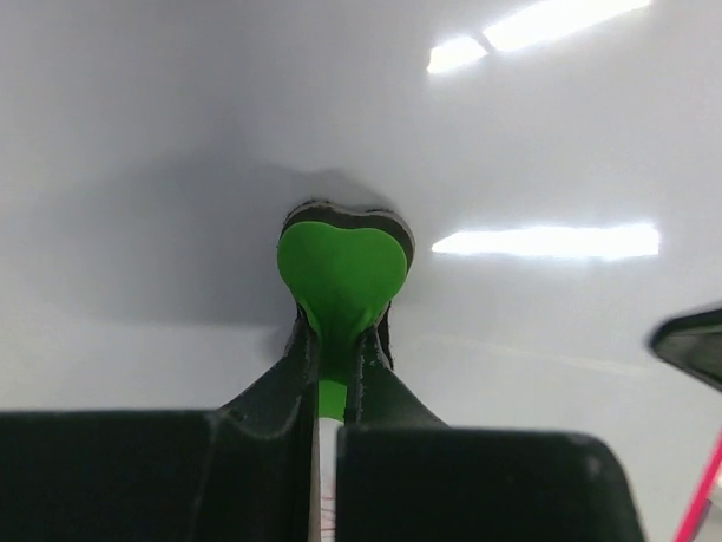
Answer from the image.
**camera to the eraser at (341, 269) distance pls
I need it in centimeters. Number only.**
11.7

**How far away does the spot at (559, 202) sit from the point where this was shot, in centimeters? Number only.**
12.9

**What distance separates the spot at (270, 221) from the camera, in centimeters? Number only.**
13.1

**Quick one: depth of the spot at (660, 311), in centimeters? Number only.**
14.5

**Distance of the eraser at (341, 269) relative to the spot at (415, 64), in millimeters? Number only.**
54

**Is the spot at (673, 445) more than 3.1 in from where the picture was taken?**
yes

